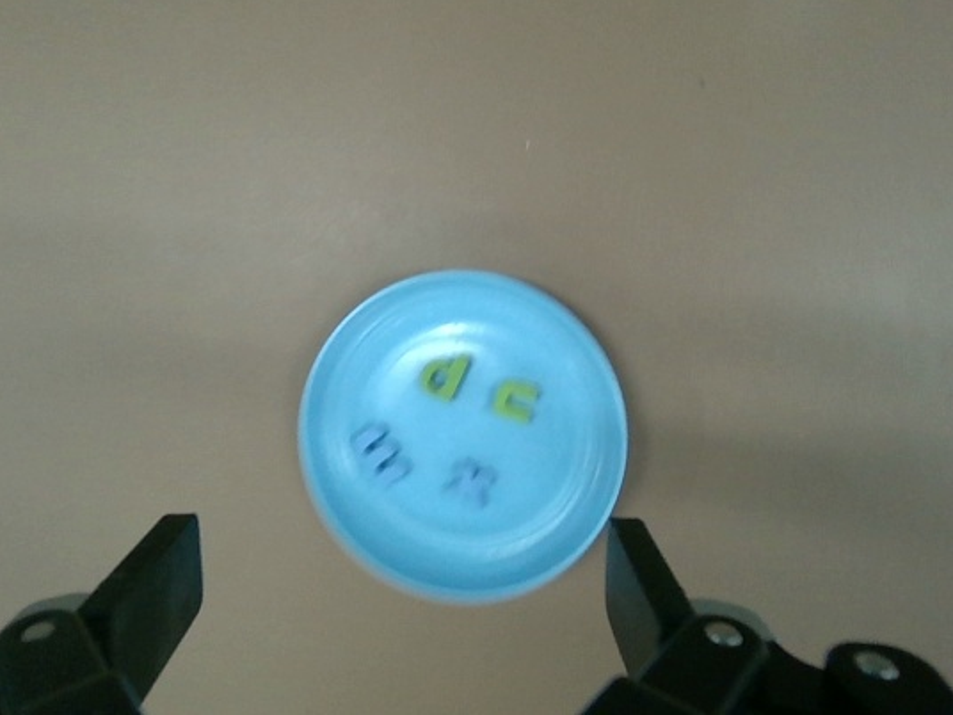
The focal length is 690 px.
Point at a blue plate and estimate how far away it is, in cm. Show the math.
Position in the image: (463, 420)
Endpoints: (346, 318), (581, 553)
Size in the image = √((581 - 346)² + (553 - 318)²) = 332 px
Real size ≈ 19.9 cm
Distance = focal length × real size / size in the image = 690 × 19.9 / 332 = 41.4 cm
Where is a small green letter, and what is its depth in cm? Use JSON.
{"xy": [443, 376], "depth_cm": 43.8}
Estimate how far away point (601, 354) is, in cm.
39.8
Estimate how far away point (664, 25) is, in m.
0.416
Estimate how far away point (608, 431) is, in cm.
40.6
